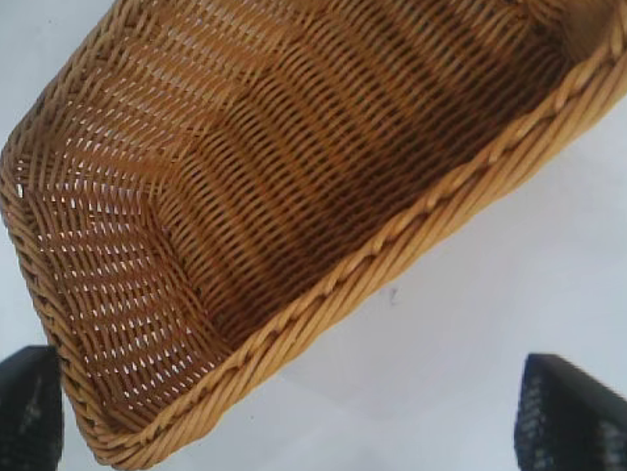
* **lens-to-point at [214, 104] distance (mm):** 377
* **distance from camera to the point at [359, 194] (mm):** 333
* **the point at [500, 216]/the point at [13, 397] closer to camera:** point at [13, 397]
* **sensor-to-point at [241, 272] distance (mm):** 362
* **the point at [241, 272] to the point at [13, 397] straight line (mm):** 263
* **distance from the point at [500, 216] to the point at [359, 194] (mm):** 68
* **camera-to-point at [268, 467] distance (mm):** 349
